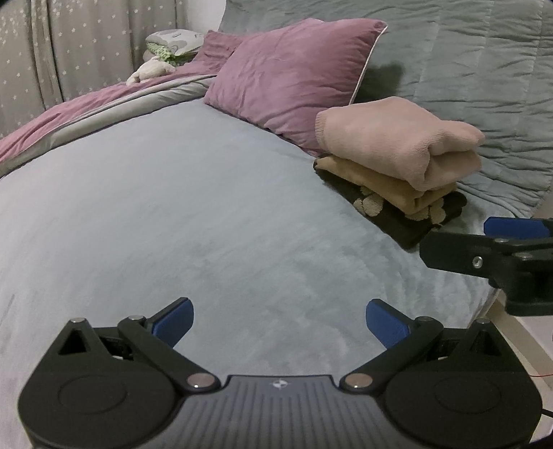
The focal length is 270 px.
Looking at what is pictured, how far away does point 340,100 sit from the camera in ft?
1.887

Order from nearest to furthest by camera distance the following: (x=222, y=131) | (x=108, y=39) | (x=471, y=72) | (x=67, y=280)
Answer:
(x=67, y=280), (x=471, y=72), (x=222, y=131), (x=108, y=39)

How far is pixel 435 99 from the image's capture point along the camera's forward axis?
526mm

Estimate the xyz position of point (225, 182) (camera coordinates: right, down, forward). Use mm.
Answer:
(-106, -89, 553)

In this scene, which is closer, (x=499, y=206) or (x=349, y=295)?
(x=349, y=295)

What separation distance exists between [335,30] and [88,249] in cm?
72.2

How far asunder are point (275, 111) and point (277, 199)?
290 millimetres

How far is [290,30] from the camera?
0.642 metres

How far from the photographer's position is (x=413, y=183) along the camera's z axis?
1.062 ft

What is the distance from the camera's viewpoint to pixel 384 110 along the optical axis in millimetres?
418

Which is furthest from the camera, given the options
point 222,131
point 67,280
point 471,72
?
point 222,131

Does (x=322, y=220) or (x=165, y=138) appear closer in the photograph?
(x=322, y=220)

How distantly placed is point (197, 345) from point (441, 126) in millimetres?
446

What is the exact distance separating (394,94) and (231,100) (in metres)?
0.504

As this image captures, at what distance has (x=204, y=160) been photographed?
62.3 cm

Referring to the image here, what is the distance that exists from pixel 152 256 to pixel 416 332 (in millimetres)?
403

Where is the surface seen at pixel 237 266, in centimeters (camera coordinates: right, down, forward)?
(-5.8, 6.2, 39.3)

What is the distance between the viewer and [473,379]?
0.046 meters

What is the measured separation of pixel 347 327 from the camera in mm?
319

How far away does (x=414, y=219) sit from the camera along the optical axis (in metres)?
0.399

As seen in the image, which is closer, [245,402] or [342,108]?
[245,402]

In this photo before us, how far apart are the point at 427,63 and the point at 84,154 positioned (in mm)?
1054

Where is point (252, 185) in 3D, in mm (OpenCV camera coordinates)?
(-50, -80, 545)
